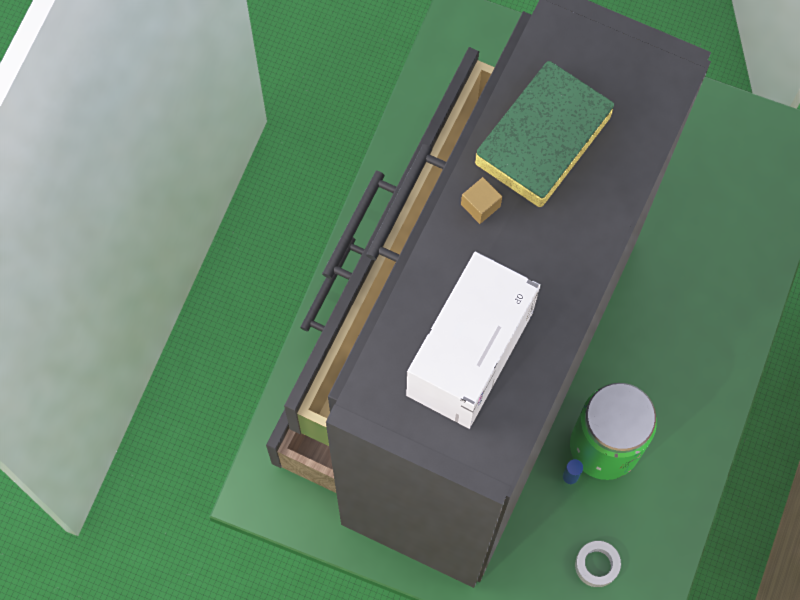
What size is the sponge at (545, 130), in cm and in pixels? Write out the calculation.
Physical size ~ 11.8 cm
Opposite edges: (505, 184), (582, 83)
Apparent size = sqrt((582 - 505)**2 + (184 - 83)**2) = 127 px
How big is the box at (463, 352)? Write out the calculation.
Physical size ~ 13.9 cm
Opposite edges: (433, 409), (509, 269)
Apparent size = sqrt((509 - 433)**2 + (409 - 269)**2) = 159 px
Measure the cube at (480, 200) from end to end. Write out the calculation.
Physical size ~ 2.9 cm
Opposite edges: (469, 211), (493, 189)
Apparent size = sqrt((493 - 469)**2 + (211 - 189)**2) = 33 px
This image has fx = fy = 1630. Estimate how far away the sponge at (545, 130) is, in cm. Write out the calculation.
Distance from the camera = focal length * physical size / apparent size = 1630 * 11.8 / 127 = 151.4 cm
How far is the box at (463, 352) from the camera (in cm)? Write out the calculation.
Distance from the camera = focal length * physical size / apparent size = 1630 * 13.9 / 159 = 142.5 cm
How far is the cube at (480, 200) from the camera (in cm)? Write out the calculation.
Distance from the camera = focal length * physical size / apparent size = 1630 * 2.9 / 33 = 143.2 cm
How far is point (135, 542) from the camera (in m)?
2.55
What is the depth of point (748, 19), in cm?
276.7
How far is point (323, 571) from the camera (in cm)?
253.9
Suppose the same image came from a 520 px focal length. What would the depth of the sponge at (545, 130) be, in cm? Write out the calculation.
Distance from the camera = focal length * physical size / apparent size = 520 * 11.8 / 127 = 48.3 cm
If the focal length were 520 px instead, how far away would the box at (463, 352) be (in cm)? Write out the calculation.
Distance from the camera = focal length * physical size / apparent size = 520 * 13.9 / 159 = 45.5 cm
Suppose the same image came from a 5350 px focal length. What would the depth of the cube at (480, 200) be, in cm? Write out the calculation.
Distance from the camera = focal length * physical size / apparent size = 5350 * 2.9 / 33 = 470.2 cm
